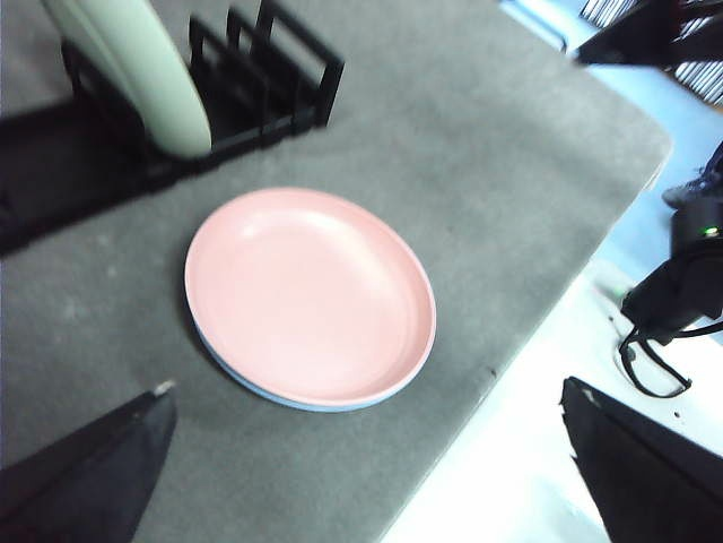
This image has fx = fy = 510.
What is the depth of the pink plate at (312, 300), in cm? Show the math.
True span ≈ 20.0 cm
Opposite edges: (198, 233), (421, 366)
Apparent span = sqrt((421 - 198)^2 + (366 - 233)^2) = 260 px
Depth = focal length * true span / apparent span = 510 * 20.0 / 260 = 39.2 cm
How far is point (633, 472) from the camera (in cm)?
9.4
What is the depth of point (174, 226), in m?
0.441
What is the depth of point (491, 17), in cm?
88.6
